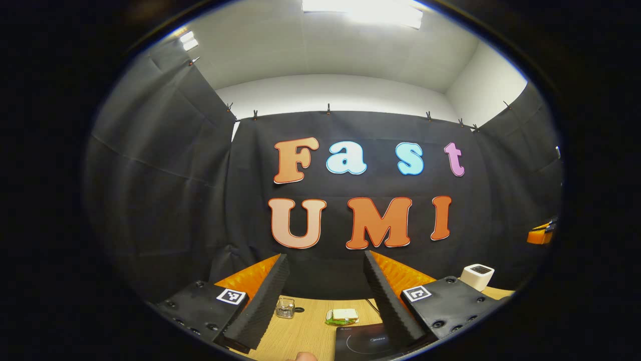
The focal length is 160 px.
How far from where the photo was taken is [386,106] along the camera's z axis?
6.202ft

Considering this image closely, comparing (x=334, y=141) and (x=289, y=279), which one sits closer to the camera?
(x=289, y=279)

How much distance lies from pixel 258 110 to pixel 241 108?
4.160 ft

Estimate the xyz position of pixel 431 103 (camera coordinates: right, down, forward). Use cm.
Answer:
(188.0, -151.8, 187.0)

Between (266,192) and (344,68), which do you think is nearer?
(266,192)

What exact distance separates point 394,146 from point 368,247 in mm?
713

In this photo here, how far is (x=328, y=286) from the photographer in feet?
2.30

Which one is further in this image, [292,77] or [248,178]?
[292,77]

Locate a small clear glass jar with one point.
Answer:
(285, 307)

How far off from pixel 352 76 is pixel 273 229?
2.72 metres

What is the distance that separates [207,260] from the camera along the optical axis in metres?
0.56

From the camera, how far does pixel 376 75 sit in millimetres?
2002

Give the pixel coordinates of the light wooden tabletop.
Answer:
(305, 333)

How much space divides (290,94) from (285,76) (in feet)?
2.03

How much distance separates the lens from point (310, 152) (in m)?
0.97

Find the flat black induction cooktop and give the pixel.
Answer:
(362, 343)

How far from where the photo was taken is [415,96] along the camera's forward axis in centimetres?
191.6

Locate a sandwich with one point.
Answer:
[343, 316]

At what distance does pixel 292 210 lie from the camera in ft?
2.78

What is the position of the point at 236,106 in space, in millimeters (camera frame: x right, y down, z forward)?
(-1351, -1413, 2066)

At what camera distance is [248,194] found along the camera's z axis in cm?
89.5
